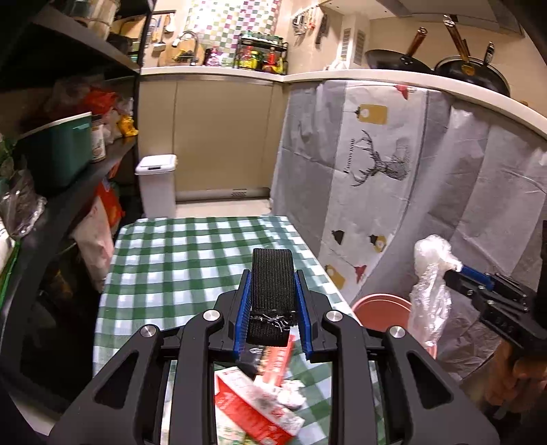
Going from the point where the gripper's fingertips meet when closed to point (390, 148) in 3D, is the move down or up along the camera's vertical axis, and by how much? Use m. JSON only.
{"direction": "up", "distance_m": 0.246}

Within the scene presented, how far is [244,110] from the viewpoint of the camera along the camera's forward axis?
1070 mm

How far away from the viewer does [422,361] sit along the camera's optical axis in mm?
46

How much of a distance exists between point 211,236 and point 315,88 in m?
0.77

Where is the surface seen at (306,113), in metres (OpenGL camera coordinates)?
(0.148, 0.510, -0.875)

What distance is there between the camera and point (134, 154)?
898 mm

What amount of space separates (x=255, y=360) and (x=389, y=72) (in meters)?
0.76

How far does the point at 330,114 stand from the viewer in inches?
27.77

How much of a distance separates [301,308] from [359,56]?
5.337ft

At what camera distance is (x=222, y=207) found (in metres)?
1.29

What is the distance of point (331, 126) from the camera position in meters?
0.71

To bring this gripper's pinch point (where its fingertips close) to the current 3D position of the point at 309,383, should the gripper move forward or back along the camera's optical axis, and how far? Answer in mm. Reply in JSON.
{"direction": "forward", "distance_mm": 111}

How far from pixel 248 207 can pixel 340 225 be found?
724 mm

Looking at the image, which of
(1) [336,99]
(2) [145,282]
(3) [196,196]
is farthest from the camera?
(3) [196,196]

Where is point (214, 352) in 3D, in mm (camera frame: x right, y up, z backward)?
(-21, -46, -63)

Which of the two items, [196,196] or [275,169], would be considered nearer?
[196,196]

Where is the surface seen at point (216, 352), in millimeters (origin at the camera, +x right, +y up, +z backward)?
(-21, -46, -63)

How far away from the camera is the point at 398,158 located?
1.618 ft

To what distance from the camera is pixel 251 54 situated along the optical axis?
122.7 centimetres

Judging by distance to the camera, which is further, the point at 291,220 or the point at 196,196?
the point at 196,196

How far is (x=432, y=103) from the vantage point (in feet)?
1.15

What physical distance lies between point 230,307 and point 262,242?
1.455ft

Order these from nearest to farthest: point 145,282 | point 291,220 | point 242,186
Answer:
point 145,282 → point 291,220 → point 242,186

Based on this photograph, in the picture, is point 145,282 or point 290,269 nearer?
point 290,269

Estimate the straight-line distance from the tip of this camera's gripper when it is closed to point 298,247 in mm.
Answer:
409

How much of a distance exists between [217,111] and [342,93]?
0.69m

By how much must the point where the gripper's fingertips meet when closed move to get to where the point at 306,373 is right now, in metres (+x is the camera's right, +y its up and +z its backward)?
(0.049, -0.193, -0.127)
